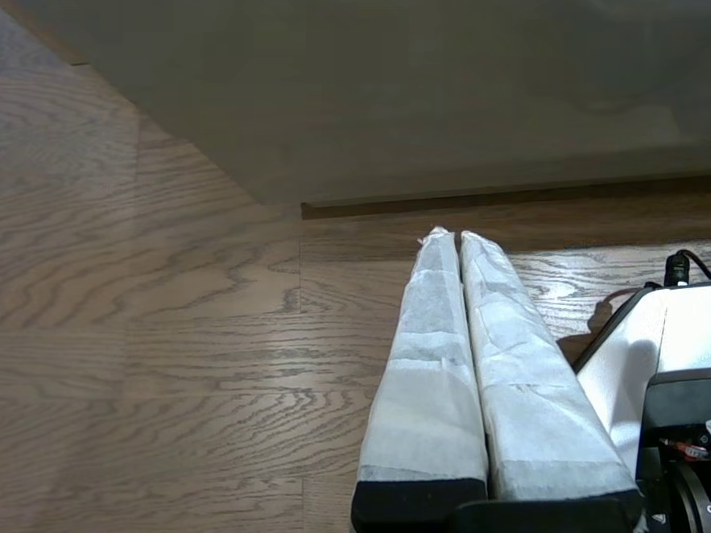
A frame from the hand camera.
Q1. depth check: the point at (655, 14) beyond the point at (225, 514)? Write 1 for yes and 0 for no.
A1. 0

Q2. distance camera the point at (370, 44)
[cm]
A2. 45.1

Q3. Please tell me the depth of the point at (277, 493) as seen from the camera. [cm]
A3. 83.0

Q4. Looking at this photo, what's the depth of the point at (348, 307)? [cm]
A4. 87.6

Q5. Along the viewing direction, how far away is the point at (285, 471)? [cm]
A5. 83.5

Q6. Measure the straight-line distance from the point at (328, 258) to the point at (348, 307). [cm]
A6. 9.1

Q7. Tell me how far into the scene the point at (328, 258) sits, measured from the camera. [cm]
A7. 90.2

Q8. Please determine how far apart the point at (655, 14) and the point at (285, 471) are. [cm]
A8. 76.8

